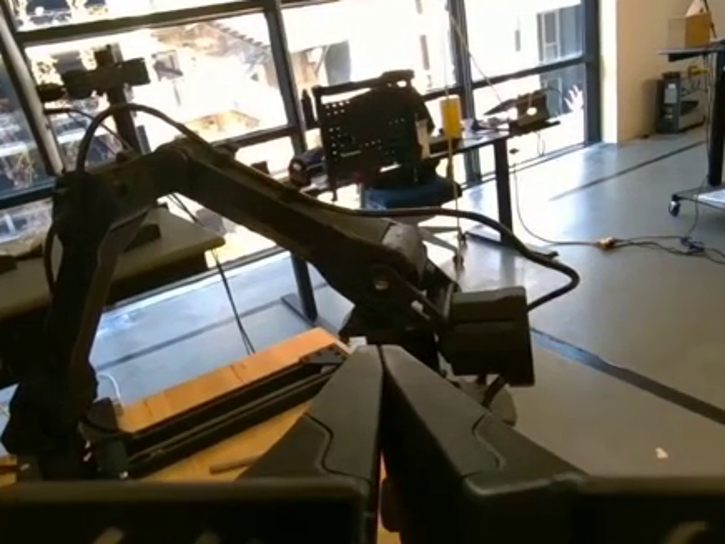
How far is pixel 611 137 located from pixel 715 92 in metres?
2.164

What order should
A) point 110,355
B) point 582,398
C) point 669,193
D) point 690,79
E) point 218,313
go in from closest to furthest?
1. point 582,398
2. point 110,355
3. point 218,313
4. point 669,193
5. point 690,79

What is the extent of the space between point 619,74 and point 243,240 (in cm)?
386.3

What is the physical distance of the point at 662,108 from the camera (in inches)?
215.33

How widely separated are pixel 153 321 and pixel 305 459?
134.37 inches

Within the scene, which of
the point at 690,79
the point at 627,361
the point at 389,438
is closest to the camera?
the point at 389,438

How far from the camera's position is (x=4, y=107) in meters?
2.974

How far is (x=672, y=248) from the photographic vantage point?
306.9cm

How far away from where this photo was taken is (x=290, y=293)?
3291 millimetres

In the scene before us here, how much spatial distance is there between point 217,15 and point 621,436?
10.781ft

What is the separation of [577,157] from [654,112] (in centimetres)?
96.7

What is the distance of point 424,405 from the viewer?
3.06 inches

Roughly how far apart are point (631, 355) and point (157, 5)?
10.736 ft

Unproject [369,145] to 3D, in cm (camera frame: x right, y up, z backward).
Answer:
(3.1, 57.2, -245.1)

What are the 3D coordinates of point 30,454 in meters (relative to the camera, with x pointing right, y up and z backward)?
(-0.366, -0.202, -0.569)

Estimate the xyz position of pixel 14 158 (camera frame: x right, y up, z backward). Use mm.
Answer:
(-2045, 664, -3034)

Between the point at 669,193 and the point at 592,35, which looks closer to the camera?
the point at 669,193

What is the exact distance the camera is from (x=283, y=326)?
9.433 ft

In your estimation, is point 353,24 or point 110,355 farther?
point 353,24

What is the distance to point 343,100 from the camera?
2342mm

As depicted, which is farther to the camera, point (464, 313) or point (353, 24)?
point (353, 24)

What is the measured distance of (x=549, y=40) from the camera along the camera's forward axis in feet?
16.514

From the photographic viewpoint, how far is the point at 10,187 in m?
3.047
